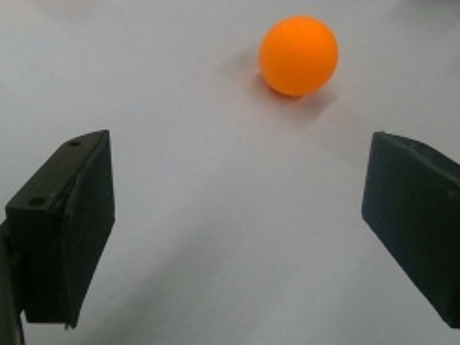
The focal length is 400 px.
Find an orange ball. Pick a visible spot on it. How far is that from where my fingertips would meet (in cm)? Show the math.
Where the fingertips would meet: at (234, 161), depth: about 11.2 cm
Orange ball: at (297, 49), depth: about 19.1 cm
Forward = object depth - fingertip depth = 19.1 - 11.2 = 7.9 cm
Right of the fingertips: about 3.7 cm
Down from the fingertips: about -5.2 cm
Distance = sqrt(forward^2 + right^2 + down^2) = sqrt(7.9^2 + 3.7^2 + (-5.2)^2) = 10.2 cm
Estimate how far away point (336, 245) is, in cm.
16.7
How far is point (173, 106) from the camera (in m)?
0.20
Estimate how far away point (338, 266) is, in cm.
16.1
